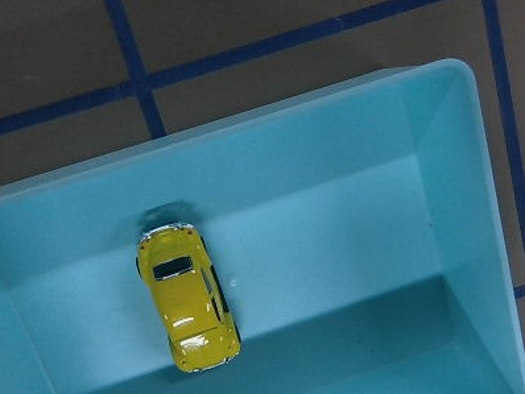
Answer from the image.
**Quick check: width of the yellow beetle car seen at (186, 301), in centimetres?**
4.6

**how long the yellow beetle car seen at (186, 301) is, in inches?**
4.2

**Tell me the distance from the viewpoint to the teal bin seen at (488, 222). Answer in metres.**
0.354

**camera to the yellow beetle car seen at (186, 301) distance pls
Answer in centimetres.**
40.1

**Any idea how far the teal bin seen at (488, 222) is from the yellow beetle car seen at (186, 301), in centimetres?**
19.5

